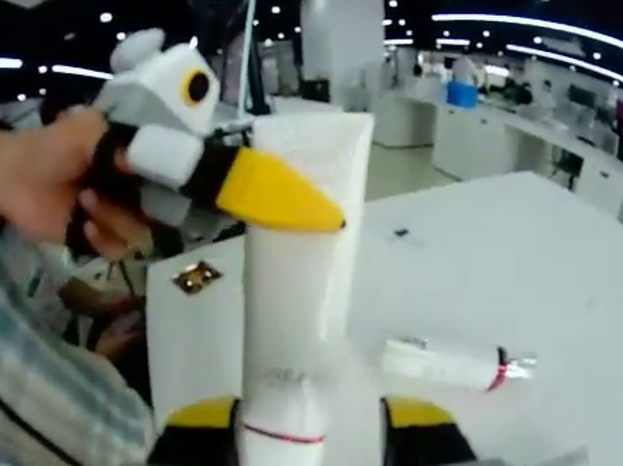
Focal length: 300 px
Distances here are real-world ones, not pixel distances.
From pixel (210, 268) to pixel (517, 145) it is 2.75 m.
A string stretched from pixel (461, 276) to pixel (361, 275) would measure 0.15 m.
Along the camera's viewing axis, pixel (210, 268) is 0.42 m out.
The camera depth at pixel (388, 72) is 3.30 m.
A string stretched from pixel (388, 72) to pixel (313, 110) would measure 2.20 m.
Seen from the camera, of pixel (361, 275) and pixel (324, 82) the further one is pixel (324, 82).
